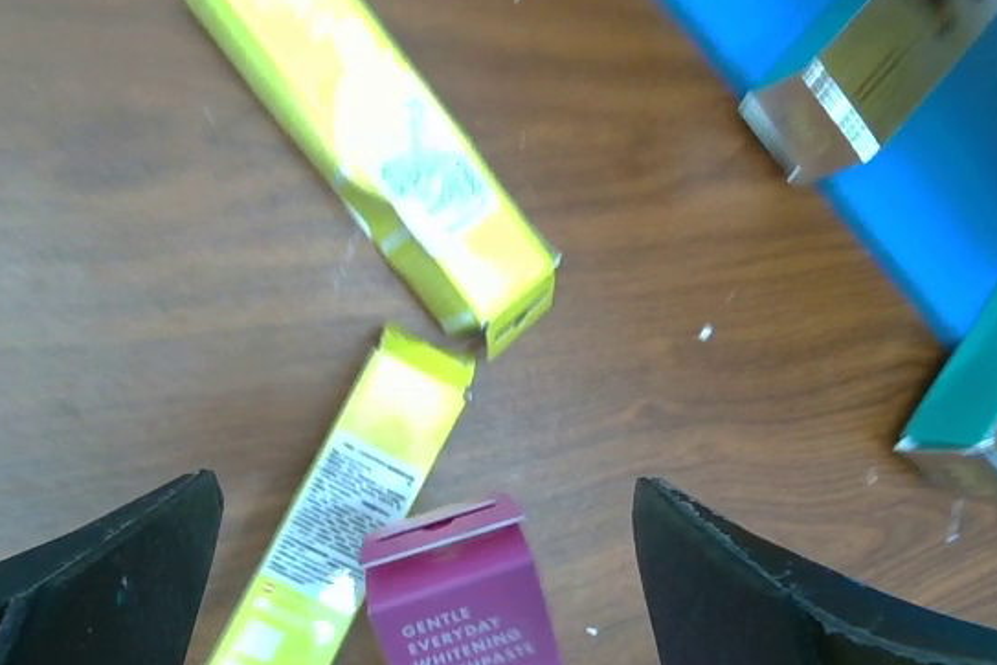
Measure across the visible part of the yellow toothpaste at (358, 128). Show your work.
True size ≈ 4.7 cm
Opposite edges: (315, 162), (421, 80)
Size in the image = √((421 − 315)² + (162 − 80)²) = 134 px
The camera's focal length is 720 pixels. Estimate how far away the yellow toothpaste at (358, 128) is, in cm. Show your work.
Distance from the camera = focal length × true size / size in the image = 720 × 4.7 / 134 = 25.3 cm
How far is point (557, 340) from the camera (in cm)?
30.0
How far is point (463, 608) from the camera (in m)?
0.17
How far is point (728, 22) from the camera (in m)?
0.31
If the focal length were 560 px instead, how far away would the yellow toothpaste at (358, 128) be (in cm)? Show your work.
Distance from the camera = focal length × true size / size in the image = 560 × 4.7 / 134 = 19.6 cm
